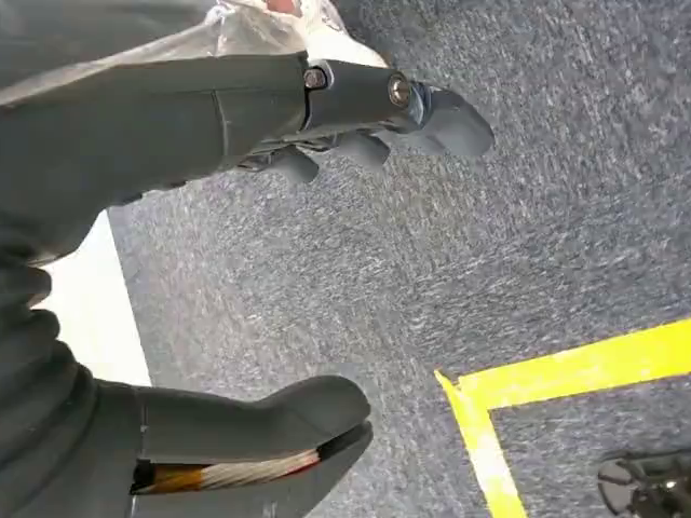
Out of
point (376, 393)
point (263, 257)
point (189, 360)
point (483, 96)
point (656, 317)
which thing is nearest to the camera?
point (656, 317)

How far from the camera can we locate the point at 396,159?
2.520 feet

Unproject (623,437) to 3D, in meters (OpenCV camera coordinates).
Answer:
(0.361, 0.232, 0.573)

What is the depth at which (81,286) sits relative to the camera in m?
1.522

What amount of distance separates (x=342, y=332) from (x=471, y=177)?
40.3 cm

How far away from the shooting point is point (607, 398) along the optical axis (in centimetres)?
58.2

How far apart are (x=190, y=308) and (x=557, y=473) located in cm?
99.6

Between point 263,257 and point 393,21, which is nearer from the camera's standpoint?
point 393,21

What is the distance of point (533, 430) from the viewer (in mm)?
658

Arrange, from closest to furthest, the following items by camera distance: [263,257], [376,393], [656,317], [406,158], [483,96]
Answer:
1. [656,317]
2. [483,96]
3. [406,158]
4. [376,393]
5. [263,257]

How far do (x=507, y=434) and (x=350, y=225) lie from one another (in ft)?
1.453

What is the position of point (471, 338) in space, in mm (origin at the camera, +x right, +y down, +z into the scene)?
(198, 124, 713)

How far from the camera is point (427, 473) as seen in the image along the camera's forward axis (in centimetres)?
80.7

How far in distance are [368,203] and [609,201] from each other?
0.394 metres

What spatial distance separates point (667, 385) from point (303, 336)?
66.4 cm

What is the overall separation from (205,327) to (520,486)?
0.873m

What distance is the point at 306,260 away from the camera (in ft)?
3.140

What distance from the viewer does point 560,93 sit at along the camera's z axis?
0.577 meters

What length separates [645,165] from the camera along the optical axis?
1.712 ft

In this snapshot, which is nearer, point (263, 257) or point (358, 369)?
point (358, 369)

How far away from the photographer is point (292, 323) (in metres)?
1.015

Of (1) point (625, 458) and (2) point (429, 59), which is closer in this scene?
(1) point (625, 458)

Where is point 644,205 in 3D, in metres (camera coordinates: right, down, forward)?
(0.356, -0.064, 0.528)
